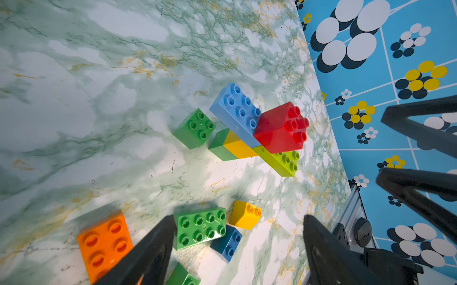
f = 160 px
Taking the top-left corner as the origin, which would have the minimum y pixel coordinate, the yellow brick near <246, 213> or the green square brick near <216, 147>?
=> the green square brick
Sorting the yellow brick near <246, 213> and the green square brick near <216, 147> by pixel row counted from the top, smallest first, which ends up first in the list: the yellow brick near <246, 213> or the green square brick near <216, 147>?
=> the green square brick
